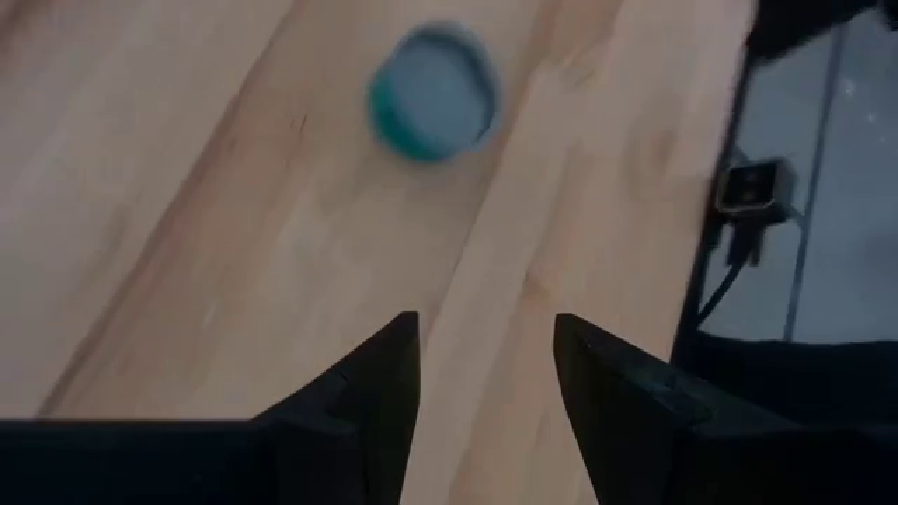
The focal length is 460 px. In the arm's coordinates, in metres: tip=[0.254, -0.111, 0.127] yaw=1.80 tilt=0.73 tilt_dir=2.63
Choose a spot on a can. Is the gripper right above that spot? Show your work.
Can: at (432, 90)
Where the gripper would land: (332, 335)
Gap right in the picture ≈ 0.037 m
Gap up in the picture ≈ 0.124 m
Picture right, in the arm's axes = (cos(yaw), sin(yaw)) = (cos(1.80), sin(1.80)) = (-0.227, 0.974)
Picture up, in the arm's axes = (-sin(yaw), cos(yaw)) = (-0.974, -0.227)
Move = gap right × picture right + gap up × picture up = 0.037 × (-0.227, 0.974) + 0.124 × (-0.974, -0.227) = (-0.129, 0.008) m
Goal = tip + move = (0.254, -0.111) + (-0.129, 0.008) = (0.125, -0.103) m
Length of the move = √((-0.129)² + 0.008²) = 0.129 m
Lined up (within 0.02 m)? 0.129 ≥ 0.02, so no
